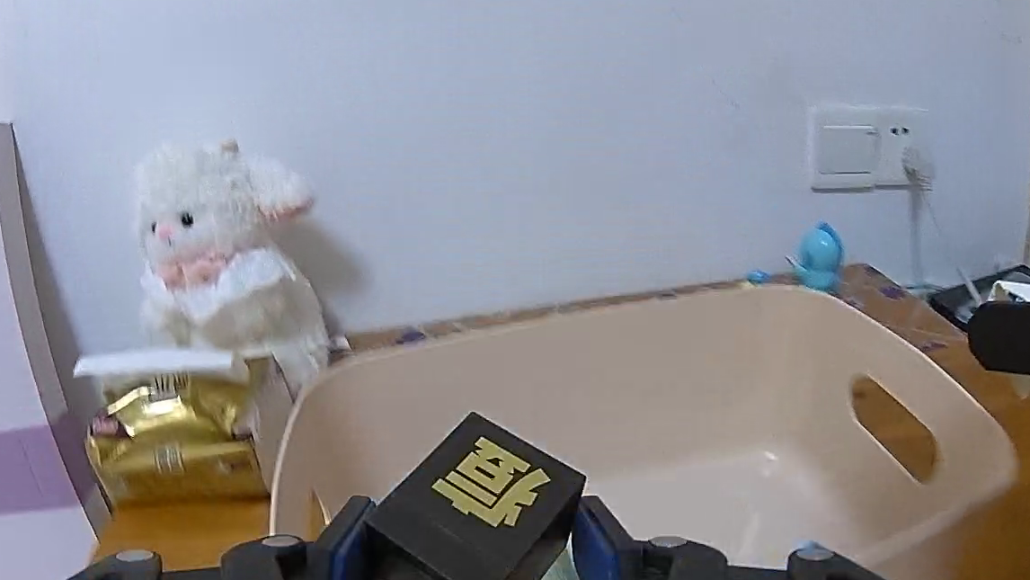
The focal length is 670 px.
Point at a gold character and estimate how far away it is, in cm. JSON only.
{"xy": [484, 487], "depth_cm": 13.7}
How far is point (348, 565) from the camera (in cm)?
11.5
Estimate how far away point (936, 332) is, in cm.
51.5
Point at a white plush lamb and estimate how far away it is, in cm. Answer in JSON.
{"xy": [225, 268], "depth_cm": 49.1}
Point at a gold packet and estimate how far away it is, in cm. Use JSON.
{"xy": [171, 457], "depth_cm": 42.5}
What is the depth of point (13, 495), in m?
0.57
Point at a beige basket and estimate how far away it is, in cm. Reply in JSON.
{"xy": [971, 457], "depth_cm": 23.5}
